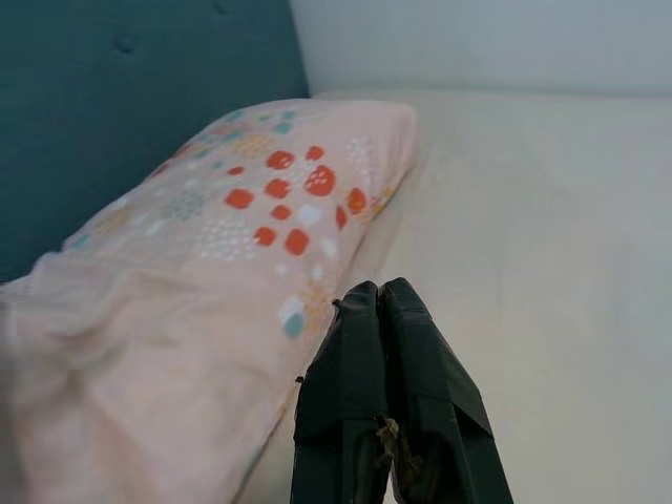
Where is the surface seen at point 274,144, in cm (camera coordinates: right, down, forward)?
(-7.8, -12.7, 52.9)

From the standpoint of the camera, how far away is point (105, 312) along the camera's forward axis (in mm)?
354

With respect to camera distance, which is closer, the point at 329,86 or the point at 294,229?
the point at 294,229

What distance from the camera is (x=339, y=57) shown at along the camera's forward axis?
0.935 meters

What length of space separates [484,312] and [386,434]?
42.6 centimetres

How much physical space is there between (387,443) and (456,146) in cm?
71.0

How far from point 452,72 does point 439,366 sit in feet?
2.980

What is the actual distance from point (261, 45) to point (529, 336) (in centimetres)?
73.1

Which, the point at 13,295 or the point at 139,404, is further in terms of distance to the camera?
the point at 13,295

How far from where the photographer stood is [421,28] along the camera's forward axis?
33.08 inches

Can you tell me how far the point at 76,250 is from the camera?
45.3 cm

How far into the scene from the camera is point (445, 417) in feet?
0.211

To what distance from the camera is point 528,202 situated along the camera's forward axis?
579mm

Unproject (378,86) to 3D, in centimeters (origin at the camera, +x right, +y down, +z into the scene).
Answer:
(9.0, -35.2, 93.3)

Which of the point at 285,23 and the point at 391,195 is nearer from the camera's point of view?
the point at 391,195

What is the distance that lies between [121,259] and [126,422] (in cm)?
16.4

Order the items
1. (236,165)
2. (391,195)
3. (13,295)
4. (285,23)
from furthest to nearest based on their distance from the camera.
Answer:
(285,23), (391,195), (236,165), (13,295)

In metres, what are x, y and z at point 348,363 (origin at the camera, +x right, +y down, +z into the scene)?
(0.002, 0.019, 0.071)

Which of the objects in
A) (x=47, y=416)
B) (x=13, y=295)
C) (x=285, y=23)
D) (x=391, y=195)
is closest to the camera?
(x=47, y=416)

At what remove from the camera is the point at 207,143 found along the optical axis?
1.880ft

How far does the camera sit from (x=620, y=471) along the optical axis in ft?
1.071

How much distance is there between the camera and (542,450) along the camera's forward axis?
34.7 centimetres

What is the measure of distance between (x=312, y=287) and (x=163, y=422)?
18.0 centimetres
